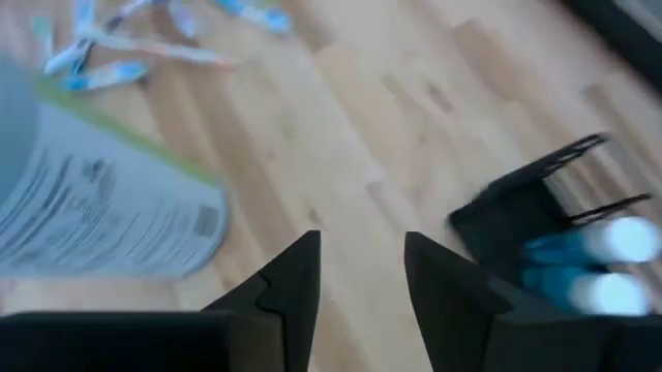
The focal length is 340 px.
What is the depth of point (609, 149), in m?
0.27
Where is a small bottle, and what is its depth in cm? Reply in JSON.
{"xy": [622, 239], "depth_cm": 16.6}
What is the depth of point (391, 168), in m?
0.30
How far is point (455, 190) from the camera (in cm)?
28.7
